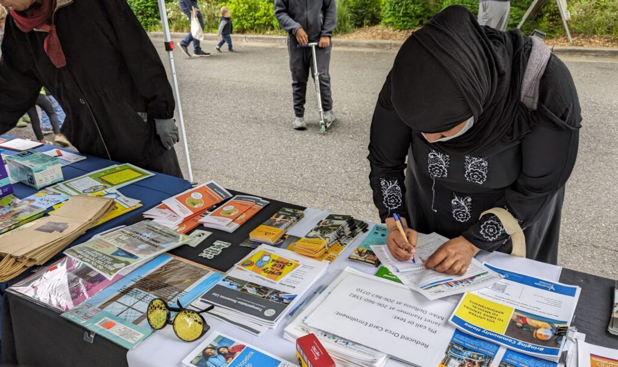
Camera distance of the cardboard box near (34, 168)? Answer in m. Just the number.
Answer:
2.09
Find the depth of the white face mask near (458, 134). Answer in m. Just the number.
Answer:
1.51
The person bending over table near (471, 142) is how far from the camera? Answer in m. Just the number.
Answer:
1.55
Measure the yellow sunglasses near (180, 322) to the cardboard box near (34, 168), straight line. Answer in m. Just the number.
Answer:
1.04
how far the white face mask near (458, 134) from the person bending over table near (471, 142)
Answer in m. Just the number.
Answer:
0.06
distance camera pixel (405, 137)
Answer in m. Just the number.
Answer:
1.77
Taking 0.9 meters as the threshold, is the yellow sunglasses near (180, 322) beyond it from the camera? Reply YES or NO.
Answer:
YES.
